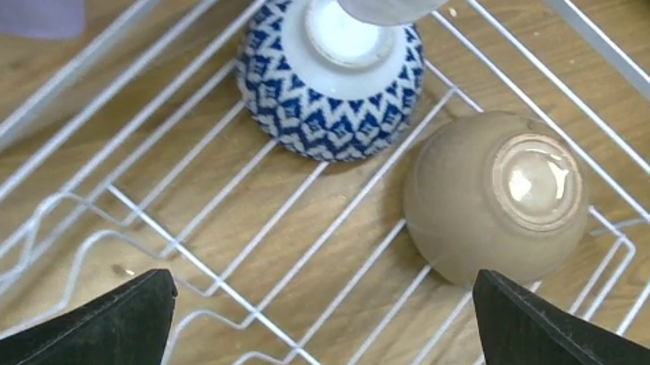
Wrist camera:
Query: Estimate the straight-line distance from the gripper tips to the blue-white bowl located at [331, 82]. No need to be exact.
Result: Roughly 160 mm.
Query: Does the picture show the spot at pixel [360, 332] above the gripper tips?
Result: No.
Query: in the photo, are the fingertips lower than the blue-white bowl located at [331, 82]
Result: Yes.
